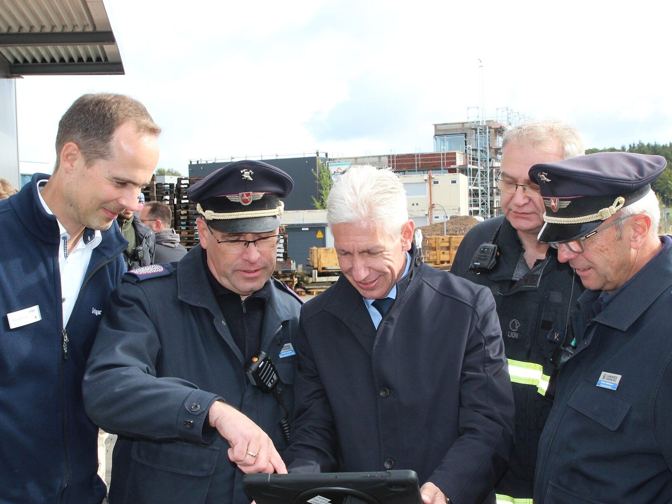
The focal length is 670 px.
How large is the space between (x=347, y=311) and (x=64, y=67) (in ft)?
42.5

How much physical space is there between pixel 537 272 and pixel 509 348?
0.33 metres

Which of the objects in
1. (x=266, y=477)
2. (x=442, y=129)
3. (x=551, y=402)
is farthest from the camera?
(x=442, y=129)

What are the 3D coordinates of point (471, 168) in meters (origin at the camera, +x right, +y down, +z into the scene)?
(14.78, -9.04, 73.60)

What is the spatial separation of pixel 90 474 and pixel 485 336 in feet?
4.76

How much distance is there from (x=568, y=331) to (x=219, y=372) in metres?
1.30

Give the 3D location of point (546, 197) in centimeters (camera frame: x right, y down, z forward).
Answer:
(69, -18, 219)

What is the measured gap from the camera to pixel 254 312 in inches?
97.4

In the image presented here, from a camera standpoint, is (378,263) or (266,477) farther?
(378,263)

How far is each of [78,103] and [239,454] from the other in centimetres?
129

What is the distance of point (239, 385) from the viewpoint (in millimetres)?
2258

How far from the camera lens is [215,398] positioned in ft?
6.40

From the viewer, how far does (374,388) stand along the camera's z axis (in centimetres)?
216

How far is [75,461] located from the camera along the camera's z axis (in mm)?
2219

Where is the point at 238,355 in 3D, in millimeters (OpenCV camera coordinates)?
(-334, 354, 2265)

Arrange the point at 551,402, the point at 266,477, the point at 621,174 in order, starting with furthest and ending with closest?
the point at 551,402, the point at 621,174, the point at 266,477

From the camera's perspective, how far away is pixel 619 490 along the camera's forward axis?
6.18 feet

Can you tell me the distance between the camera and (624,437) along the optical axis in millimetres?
1896

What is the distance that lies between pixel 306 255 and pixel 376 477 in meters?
32.1

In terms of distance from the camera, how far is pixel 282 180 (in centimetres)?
252

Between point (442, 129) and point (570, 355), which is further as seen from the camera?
point (442, 129)

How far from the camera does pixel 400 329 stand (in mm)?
2185
